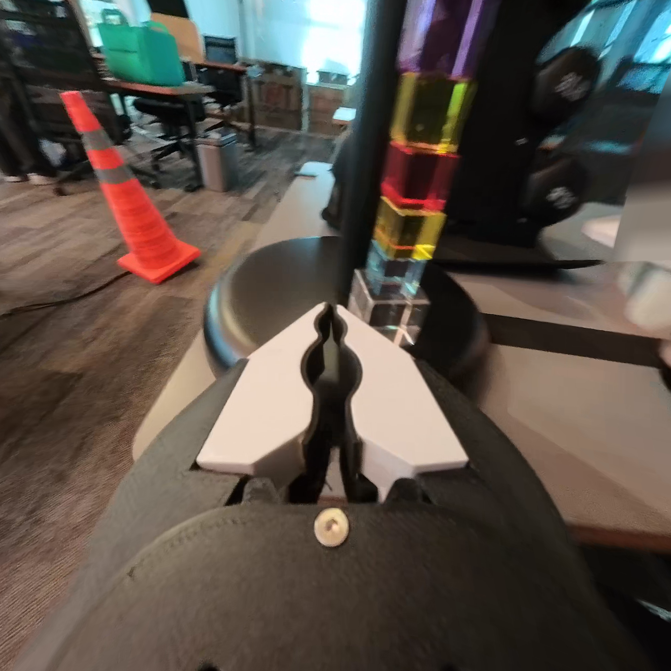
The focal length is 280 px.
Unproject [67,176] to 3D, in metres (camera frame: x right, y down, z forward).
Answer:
(-1.945, -1.155, 2.046)

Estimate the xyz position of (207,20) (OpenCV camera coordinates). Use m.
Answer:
(-2.013, -4.945, 4.413)

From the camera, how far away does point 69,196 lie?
2082mm

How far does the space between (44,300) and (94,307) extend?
22.3 centimetres

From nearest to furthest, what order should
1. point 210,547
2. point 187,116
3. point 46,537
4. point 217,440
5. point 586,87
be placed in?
1. point 210,547
2. point 217,440
3. point 586,87
4. point 46,537
5. point 187,116

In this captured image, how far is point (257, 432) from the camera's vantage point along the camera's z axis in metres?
0.071

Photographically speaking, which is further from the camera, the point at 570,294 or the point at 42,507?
the point at 42,507

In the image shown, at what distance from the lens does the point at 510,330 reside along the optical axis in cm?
28.3

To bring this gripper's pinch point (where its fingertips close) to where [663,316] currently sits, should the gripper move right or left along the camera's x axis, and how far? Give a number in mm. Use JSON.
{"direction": "right", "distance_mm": 203}

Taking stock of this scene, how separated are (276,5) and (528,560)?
22.118 feet

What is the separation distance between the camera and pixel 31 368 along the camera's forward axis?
97.9 cm

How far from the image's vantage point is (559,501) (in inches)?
6.49

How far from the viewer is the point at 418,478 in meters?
0.062

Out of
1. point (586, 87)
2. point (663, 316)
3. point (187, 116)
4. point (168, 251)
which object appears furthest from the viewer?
point (187, 116)

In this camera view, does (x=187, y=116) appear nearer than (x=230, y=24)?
Yes

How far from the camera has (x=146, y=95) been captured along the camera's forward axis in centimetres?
207.4

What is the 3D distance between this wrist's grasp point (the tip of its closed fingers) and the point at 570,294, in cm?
35.7

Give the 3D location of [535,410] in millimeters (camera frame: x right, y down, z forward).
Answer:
(151, 56, 212)

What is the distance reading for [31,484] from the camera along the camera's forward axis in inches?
28.65

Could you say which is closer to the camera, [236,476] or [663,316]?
[236,476]

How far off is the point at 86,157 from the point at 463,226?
342.3 centimetres

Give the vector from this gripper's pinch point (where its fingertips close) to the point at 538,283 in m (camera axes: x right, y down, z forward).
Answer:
(0.262, -0.052, 0.212)

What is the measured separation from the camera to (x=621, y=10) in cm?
434.7

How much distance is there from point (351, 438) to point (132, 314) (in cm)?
146.7

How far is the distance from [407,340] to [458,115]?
0.400 ft

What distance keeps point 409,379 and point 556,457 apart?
6.67 inches

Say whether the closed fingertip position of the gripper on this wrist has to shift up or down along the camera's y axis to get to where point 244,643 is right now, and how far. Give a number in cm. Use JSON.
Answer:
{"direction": "down", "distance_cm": 5.7}
